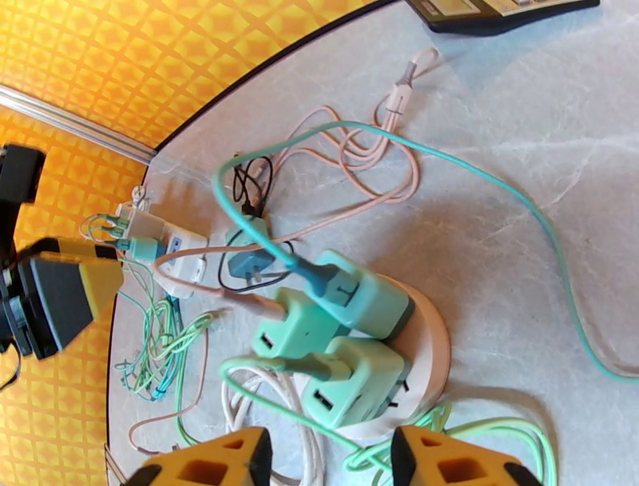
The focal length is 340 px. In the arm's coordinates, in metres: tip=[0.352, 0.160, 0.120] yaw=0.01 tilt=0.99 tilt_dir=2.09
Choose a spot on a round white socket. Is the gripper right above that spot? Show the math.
Round white socket: at (426, 339)
Spot straight below the gripper: (452, 397)
Error right in the picture ≈ -0.004 m
Error up in the picture ≈ 0.033 m
Picture right, in the arm's axes = (cos(yaw), sin(yaw)) = (cos(0.01), sin(0.01)) = (1.000, 0.010)
Picture up, in the arm's axes = (-sin(yaw), cos(yaw)) = (-0.010, 1.000)
Move = error right * picture right + error up * picture up = -0.004 * (1.000, 0.010) + 0.033 * (-0.010, 1.000) = (-0.004, 0.033) m
Target = tip + move = (0.352, 0.160) + (-0.004, 0.033) = (0.348, 0.193) m
Length of the move = sqrt((-0.004)^2 + 0.033^2) = 0.033 m
Lined up (within 0.02 m)? 0.033 >= 0.02, so no
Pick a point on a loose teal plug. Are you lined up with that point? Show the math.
Loose teal plug: at (243, 260)
Spot straight below the gripper: (452, 397)
Error right in the picture ≈ -0.163 m
Error up in the picture ≈ 0.114 m
Picture right, in the arm's axes = (cos(yaw), sin(yaw)) = (cos(0.01), sin(0.01)) = (1.000, 0.010)
Picture up, in the arm's axes = (-sin(yaw), cos(yaw)) = (-0.010, 1.000)
Move = error right * picture right + error up * picture up = -0.163 * (1.000, 0.010) + 0.114 * (-0.010, 1.000) = (-0.164, 0.112) m
Target = tip + move = (0.352, 0.160) + (-0.164, 0.112) = (0.188, 0.272) m
Length of the move = sqrt((-0.164)^2 + 0.112^2) = 0.199 m
Lined up (within 0.02 m)? 0.199 >= 0.02, so no
